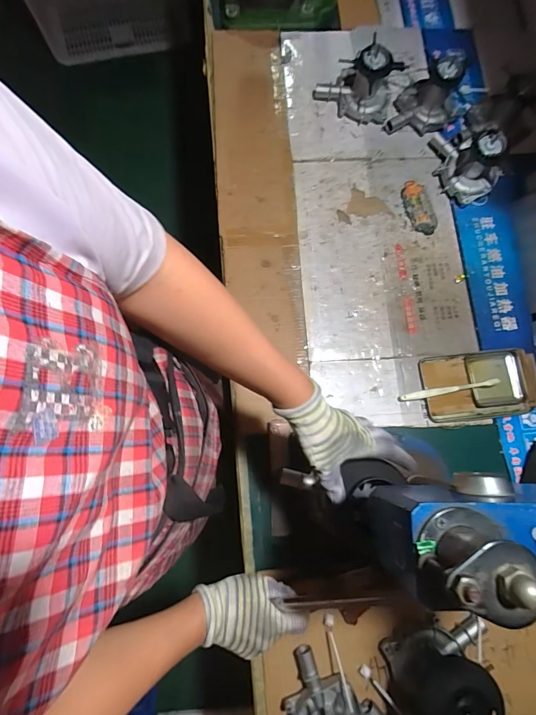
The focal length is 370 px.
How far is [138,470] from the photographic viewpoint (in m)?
0.24

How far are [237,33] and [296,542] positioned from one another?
1063mm

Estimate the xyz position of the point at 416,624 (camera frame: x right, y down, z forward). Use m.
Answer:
(0.230, 0.413, 0.567)

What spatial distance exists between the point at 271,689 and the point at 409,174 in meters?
0.96

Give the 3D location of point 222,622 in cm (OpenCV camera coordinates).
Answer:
(-5.2, 30.3, 41.9)

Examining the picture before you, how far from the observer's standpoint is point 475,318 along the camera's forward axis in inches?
27.64

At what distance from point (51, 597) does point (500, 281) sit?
823 mm

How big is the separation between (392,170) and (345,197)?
0.389 feet

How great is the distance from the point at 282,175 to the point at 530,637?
93.5cm

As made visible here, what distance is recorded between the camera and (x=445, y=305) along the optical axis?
27.67 inches

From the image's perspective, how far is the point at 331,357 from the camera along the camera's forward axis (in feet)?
2.20

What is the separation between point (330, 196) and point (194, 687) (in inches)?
58.05

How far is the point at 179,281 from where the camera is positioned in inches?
12.51

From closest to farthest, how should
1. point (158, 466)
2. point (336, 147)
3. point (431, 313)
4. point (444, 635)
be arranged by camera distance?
point (158, 466), point (444, 635), point (431, 313), point (336, 147)

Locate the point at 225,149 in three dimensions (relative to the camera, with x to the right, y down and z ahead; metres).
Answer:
(-0.087, -0.430, 0.758)

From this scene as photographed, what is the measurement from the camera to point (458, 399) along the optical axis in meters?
0.66

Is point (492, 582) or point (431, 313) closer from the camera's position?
point (492, 582)

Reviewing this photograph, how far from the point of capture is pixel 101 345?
0.20 meters

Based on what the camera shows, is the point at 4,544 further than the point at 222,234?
No

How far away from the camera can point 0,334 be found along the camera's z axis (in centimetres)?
14.6

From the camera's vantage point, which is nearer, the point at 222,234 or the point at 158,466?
the point at 158,466

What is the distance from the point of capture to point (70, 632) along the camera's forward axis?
189mm

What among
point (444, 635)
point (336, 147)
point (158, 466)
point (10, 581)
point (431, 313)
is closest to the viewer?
point (10, 581)
